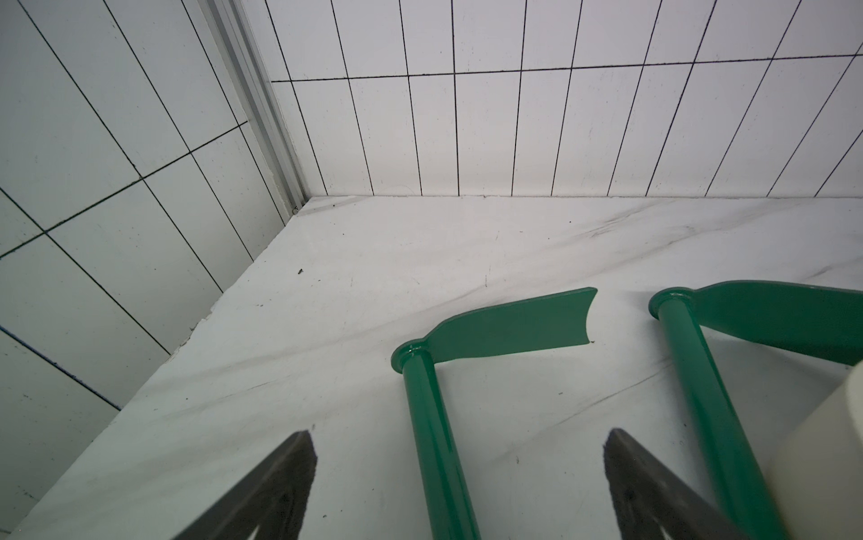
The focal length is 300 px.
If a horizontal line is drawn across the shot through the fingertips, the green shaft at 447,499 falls below it.
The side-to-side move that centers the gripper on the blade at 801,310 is 23 cm right.
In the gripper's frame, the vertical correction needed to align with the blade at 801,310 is 2 cm down.
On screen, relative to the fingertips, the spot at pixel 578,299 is higher.
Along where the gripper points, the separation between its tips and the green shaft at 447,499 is 2 cm.
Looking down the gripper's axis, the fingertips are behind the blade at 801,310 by 10 cm.
